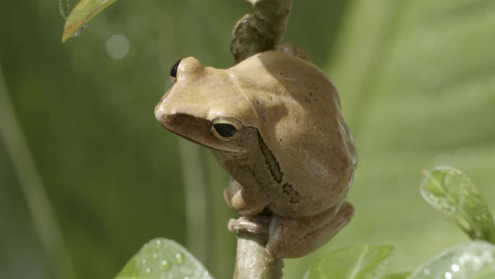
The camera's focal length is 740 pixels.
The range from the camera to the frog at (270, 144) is 0.149 m.
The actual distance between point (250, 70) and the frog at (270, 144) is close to 0.017 m.
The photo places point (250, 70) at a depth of 0.154 m.
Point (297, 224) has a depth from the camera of 0.163 m.
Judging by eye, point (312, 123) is 0.152 m from the camera.
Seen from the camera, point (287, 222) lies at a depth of 0.162 m.
